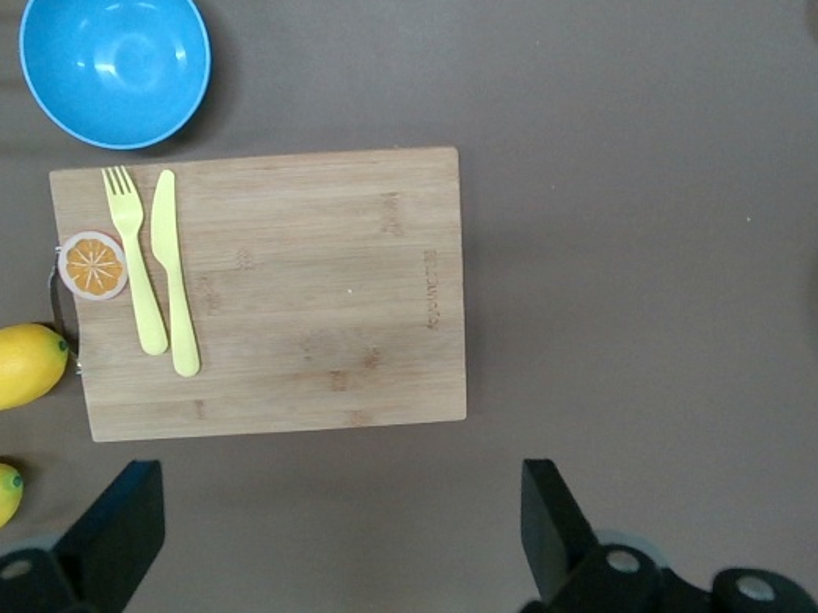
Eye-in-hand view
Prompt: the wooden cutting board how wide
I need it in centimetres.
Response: 32.4

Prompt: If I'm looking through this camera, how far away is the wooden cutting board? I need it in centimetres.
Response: 51.0

